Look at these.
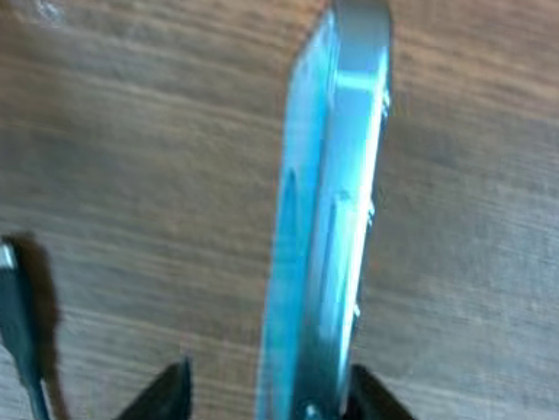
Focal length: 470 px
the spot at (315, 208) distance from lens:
6.2 cm
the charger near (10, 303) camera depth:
12.5 cm
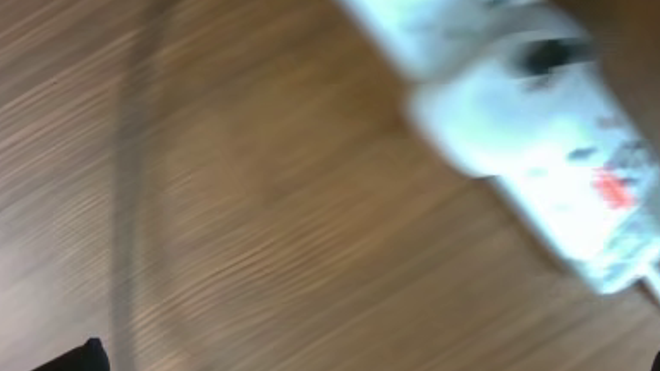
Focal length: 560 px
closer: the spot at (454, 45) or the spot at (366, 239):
the spot at (454, 45)
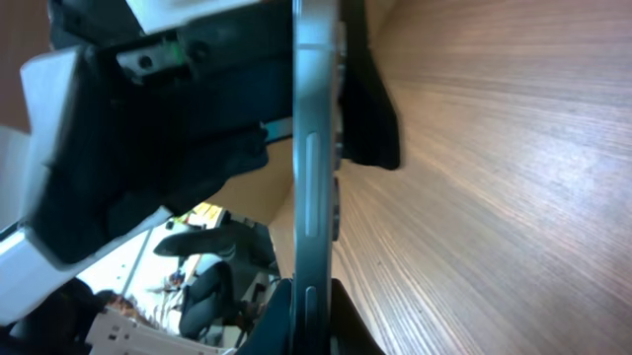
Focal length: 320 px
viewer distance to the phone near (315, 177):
6.4 cm
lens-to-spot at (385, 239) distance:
50.8 cm
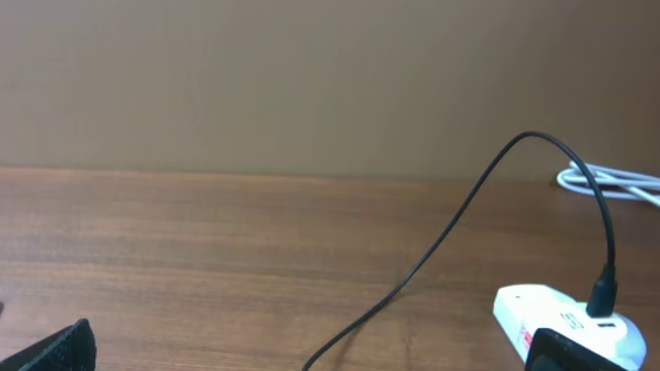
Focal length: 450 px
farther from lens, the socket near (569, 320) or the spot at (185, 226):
the spot at (185, 226)
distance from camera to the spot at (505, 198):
58.6 cm
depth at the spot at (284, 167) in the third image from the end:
27.0 cm
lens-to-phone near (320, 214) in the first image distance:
6.1 cm
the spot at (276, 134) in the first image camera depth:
12.8 cm
